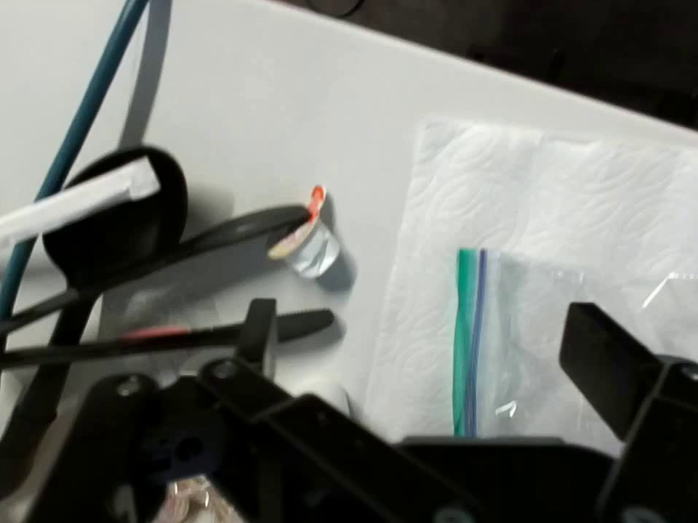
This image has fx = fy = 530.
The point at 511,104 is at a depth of 27.4 centimetres.
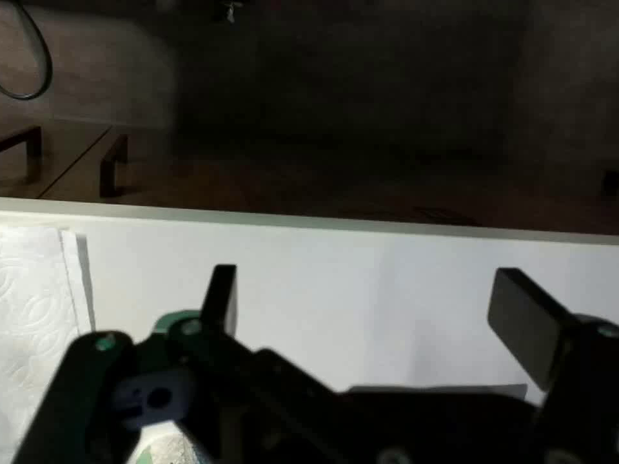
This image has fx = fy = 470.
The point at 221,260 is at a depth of 36.1 centimetres.
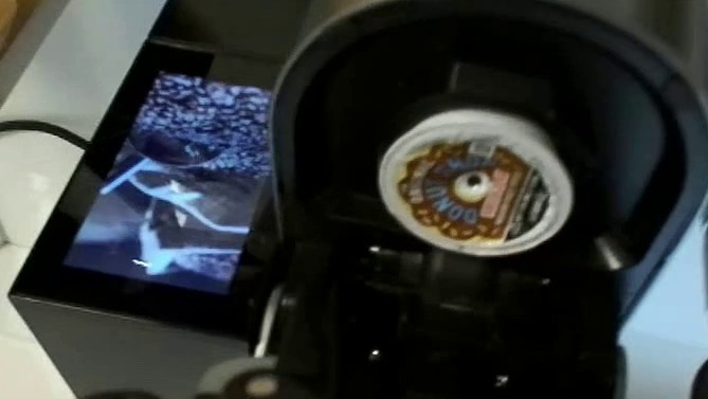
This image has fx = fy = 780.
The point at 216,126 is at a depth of 30.1 centimetres.
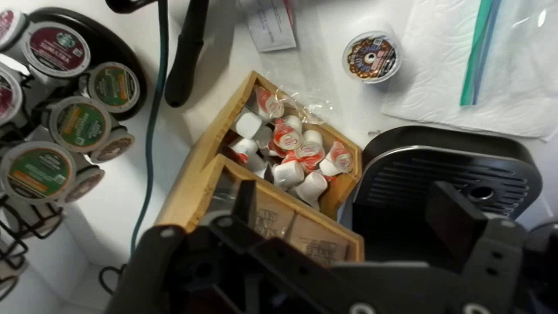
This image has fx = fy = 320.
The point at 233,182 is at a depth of 27.0 centimetres.
